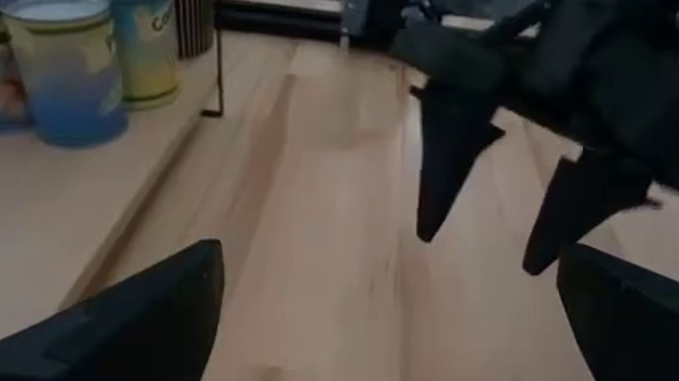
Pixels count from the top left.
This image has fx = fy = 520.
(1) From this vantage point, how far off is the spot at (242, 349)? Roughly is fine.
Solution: 13 inches
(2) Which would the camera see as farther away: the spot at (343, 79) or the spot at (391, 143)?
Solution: the spot at (343, 79)
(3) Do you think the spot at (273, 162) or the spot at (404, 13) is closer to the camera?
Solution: the spot at (273, 162)
